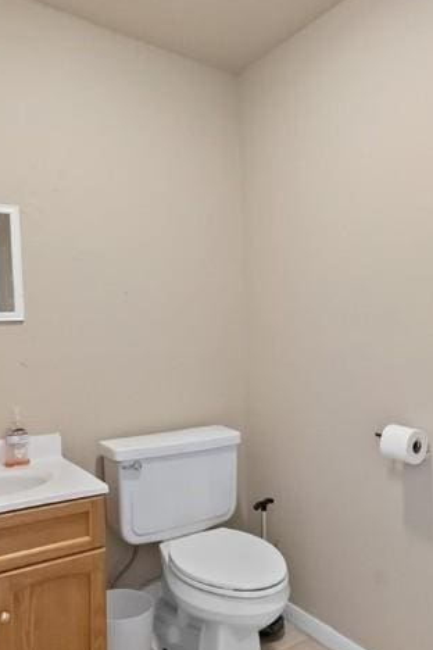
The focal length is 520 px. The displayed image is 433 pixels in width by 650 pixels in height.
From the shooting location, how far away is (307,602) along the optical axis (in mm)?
2062

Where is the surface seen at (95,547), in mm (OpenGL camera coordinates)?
(-349, -648, -1507)

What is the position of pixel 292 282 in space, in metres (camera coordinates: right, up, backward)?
(0.32, 0.17, -2.16)

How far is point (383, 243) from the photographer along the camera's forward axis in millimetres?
1761

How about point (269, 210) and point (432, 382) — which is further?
point (269, 210)

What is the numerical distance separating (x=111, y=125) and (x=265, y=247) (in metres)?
0.79

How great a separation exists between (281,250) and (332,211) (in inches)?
12.7

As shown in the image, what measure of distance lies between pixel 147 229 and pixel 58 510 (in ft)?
3.87

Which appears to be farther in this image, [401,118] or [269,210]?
[269,210]

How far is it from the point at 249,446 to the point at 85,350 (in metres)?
0.89

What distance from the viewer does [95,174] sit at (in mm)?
2079

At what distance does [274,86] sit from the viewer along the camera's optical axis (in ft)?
7.39

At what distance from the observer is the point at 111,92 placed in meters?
2.13

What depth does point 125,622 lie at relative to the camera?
171 cm

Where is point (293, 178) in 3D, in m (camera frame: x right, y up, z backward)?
(0.32, 0.60, -2.15)

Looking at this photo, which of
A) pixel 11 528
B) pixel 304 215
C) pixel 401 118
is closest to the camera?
pixel 11 528

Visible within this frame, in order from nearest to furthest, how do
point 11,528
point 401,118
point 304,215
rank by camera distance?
point 11,528
point 401,118
point 304,215

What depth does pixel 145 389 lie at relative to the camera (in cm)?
216

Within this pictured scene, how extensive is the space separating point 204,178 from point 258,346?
2.58 feet

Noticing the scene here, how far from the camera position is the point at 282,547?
2.19 meters

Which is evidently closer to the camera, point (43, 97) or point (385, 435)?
point (385, 435)

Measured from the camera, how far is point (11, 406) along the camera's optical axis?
187 centimetres

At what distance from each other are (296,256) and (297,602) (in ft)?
4.73
